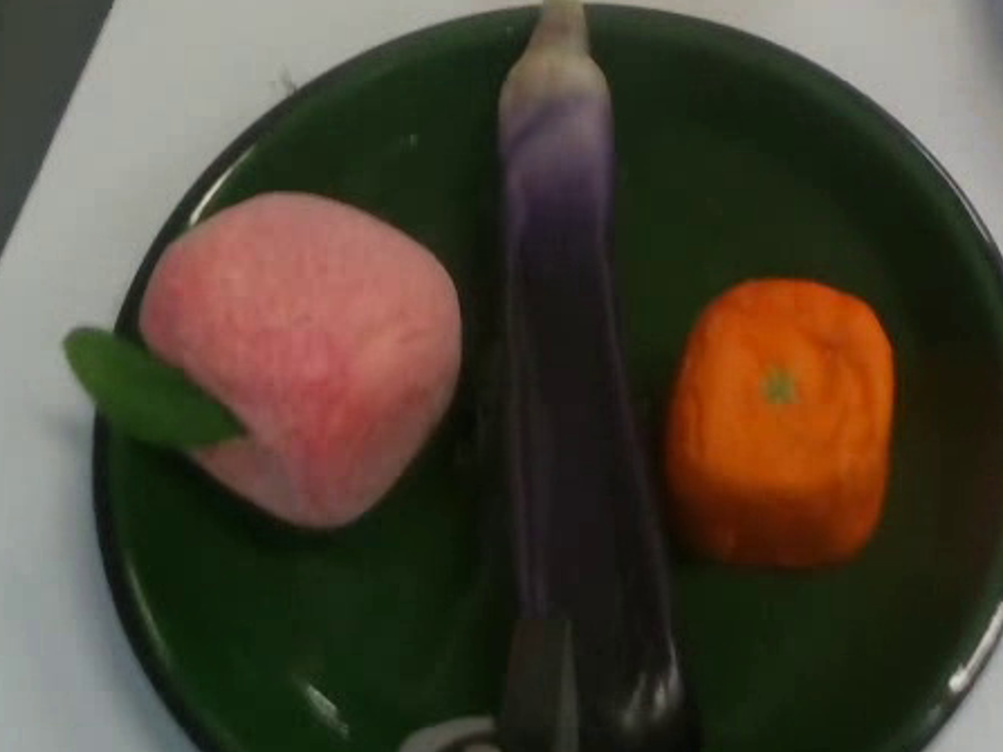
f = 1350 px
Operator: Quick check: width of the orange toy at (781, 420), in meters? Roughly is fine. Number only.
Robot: 0.05
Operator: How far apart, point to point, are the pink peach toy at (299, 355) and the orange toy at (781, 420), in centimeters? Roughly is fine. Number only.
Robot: 11
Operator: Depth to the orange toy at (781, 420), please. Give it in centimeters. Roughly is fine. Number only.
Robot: 30
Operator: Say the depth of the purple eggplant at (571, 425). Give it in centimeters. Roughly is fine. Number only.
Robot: 32
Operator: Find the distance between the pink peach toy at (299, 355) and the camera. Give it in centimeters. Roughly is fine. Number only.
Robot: 29
